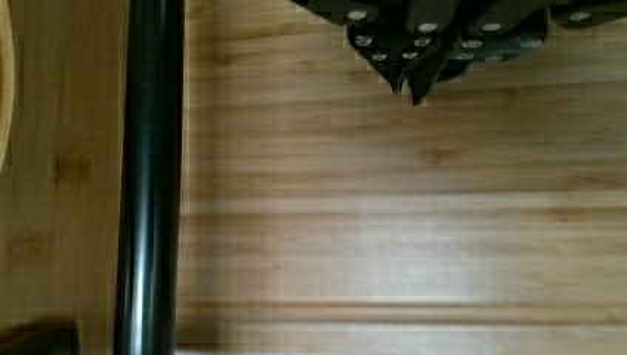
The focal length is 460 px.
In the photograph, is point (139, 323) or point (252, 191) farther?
point (252, 191)

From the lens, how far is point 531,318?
0.697 feet

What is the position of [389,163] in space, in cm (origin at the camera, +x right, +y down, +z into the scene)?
(3.5, -0.5, 23.1)

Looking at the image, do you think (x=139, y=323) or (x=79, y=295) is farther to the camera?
(x=79, y=295)

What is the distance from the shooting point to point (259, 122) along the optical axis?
24.6cm

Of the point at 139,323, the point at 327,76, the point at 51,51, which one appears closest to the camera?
the point at 139,323

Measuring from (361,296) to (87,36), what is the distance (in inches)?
7.31

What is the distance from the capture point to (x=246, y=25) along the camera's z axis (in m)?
0.253

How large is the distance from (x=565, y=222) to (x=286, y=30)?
0.559ft

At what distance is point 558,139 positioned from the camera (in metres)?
0.218

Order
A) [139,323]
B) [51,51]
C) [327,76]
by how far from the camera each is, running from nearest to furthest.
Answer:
1. [139,323]
2. [51,51]
3. [327,76]

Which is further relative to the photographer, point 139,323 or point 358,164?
point 358,164

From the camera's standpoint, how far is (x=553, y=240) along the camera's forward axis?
214 millimetres

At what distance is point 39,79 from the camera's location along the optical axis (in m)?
0.192

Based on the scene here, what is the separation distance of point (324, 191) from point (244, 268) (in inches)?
2.30

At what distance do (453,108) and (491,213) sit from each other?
55 mm

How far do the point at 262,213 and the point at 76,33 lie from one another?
0.406 ft

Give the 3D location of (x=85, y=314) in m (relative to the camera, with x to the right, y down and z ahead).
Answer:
(-0.109, 0.066, 0.213)

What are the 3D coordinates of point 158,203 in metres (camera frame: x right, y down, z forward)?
(-0.062, 0.012, 0.176)

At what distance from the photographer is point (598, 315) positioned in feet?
0.681

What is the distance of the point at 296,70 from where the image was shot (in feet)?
0.804

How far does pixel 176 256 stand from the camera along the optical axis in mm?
181

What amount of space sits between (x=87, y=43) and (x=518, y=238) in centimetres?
22.8
